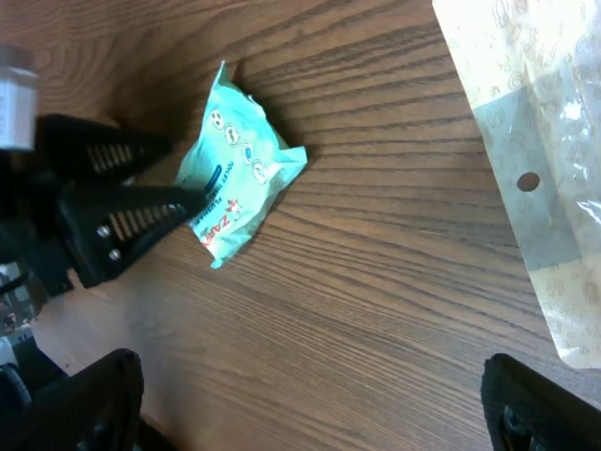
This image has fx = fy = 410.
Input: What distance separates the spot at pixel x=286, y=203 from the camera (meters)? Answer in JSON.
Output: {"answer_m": 0.263}
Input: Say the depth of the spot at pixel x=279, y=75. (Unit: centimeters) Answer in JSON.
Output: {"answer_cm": 23.4}
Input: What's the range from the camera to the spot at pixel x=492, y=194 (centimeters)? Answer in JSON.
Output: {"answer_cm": 17.7}
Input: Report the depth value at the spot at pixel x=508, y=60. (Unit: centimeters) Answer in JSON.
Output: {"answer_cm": 13.1}
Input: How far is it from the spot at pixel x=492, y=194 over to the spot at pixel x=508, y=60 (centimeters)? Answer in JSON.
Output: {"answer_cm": 6.3}
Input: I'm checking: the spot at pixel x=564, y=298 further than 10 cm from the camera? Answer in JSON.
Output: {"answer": true}
